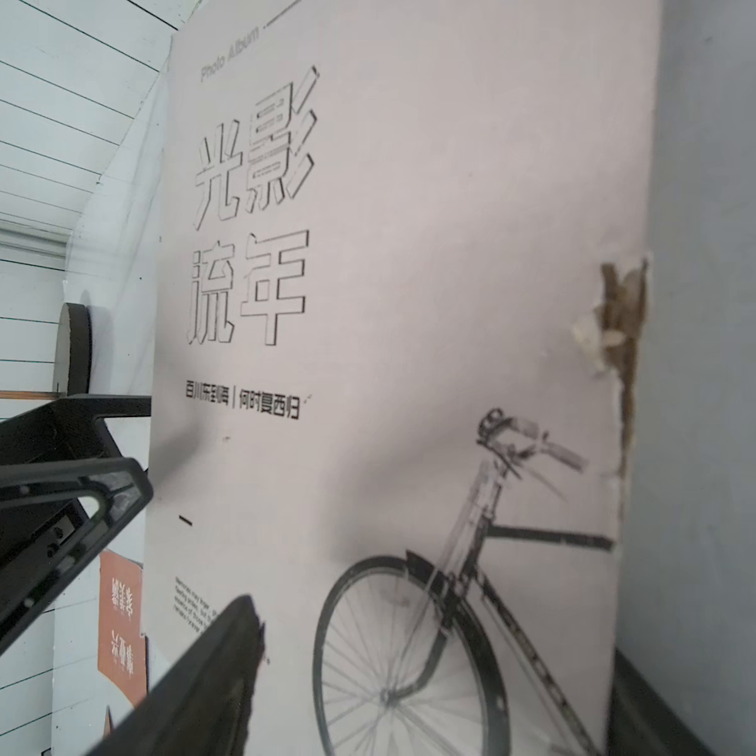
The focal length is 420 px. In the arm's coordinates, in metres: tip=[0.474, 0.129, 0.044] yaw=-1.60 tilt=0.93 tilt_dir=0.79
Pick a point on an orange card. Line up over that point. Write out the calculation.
Orange card: at (121, 641)
Spot straight below the gripper: (404, 619)
Offset right in the picture ≈ -0.377 m
Offset up in the picture ≈ -0.134 m
Picture right, in the arm's axes = (cos(yaw), sin(yaw)) = (cos(-1.60), sin(-1.60)) = (-0.029, -1.000)
Picture up, in the arm's axes = (-sin(yaw), cos(yaw)) = (1.000, -0.029)
Move = offset right × picture right + offset up × picture up = -0.377 × (-0.029, -1.000) + (-0.134) × (1.000, -0.029) = (-0.123, 0.381) m
Target = tip + move = (0.474, 0.129) + (-0.123, 0.381) = (0.351, 0.510) m
Length of the move = √((-0.123)² + 0.381²) = 0.400 m
Lined up before moving (within 0.02 m)? 0.400 ≥ 0.02, so no
